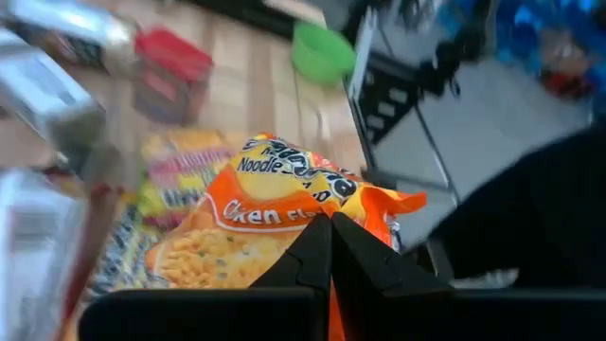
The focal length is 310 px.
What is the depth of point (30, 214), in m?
0.190
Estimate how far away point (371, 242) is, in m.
0.079
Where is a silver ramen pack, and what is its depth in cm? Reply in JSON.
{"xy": [44, 98], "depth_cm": 24.6}
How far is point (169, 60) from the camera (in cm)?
28.0
